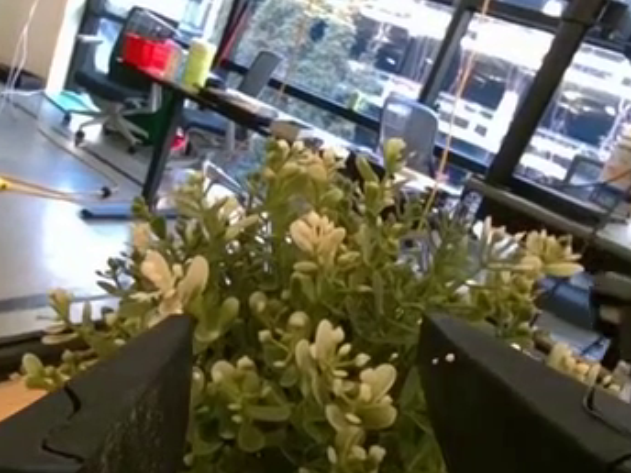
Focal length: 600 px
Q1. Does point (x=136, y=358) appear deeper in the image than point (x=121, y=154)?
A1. Nope.

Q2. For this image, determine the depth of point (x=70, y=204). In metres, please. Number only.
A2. 3.36

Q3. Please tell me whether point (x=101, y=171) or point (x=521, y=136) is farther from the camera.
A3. point (x=101, y=171)

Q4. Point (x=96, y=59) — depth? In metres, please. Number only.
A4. 4.85

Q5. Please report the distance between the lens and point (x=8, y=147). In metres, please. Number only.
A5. 3.77

